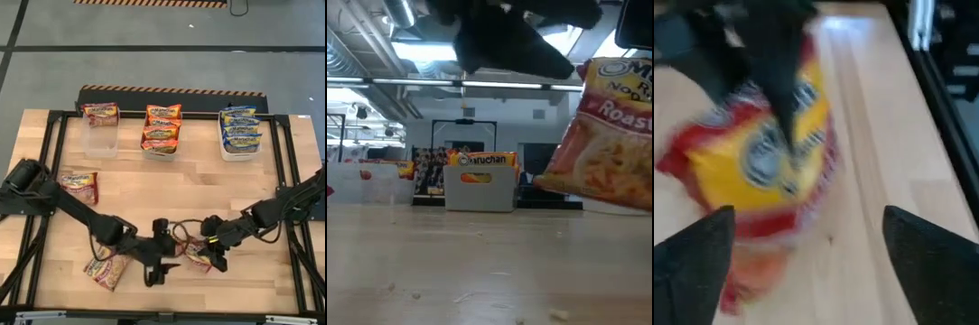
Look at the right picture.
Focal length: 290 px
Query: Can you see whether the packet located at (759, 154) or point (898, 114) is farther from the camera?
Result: Point (898, 114)
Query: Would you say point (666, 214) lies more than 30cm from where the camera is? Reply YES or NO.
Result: NO
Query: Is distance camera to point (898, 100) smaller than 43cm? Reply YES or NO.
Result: YES
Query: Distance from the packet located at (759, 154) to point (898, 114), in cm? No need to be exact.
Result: 21cm
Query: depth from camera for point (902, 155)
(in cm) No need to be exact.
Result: 29cm
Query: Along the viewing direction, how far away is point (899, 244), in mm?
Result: 97mm
